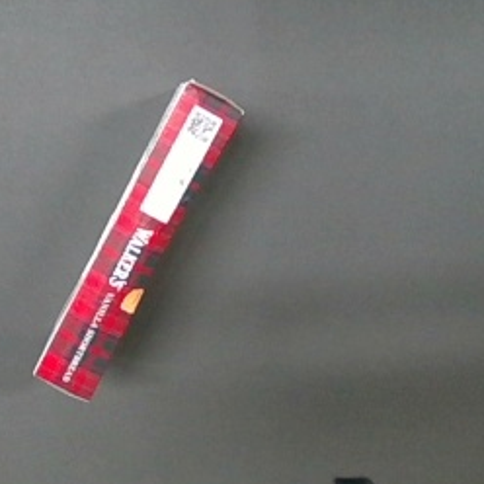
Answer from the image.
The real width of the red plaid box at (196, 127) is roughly 0.038 meters.
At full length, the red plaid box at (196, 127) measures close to 0.215 meters.
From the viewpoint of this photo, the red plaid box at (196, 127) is 0.465 meters away.
